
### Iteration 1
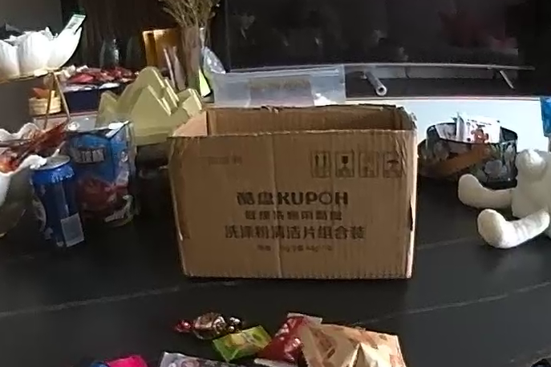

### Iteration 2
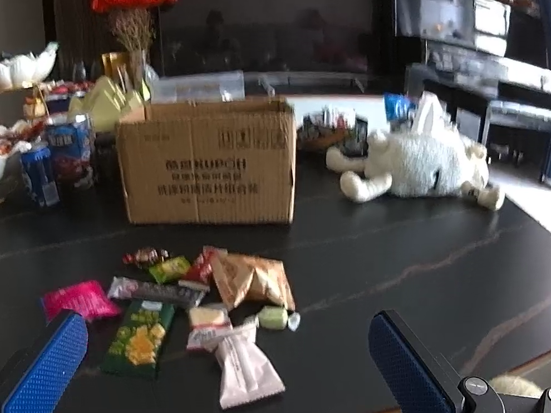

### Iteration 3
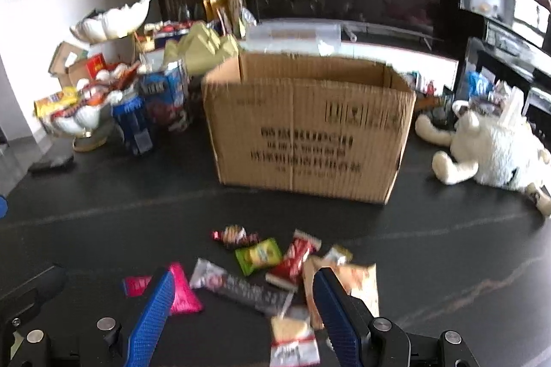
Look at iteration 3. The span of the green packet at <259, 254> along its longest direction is 49 millimeters.
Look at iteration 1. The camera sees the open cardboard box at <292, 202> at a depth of 465 millimeters.
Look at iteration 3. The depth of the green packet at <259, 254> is 278 millimeters.
